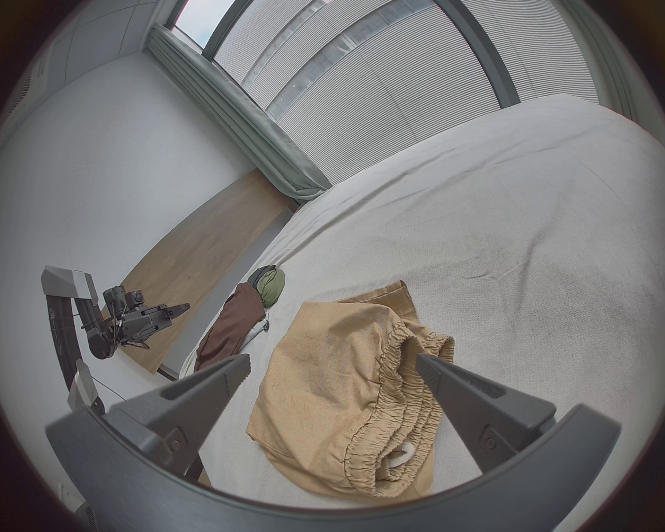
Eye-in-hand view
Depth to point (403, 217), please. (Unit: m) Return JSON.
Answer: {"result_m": 0.375}
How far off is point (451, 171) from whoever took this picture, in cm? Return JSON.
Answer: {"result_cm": 38.0}
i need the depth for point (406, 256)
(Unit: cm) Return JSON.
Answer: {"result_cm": 29.0}
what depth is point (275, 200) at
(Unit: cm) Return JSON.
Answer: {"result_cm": 128.9}
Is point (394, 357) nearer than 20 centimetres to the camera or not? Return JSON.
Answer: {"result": true}
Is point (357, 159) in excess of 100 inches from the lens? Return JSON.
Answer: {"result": false}
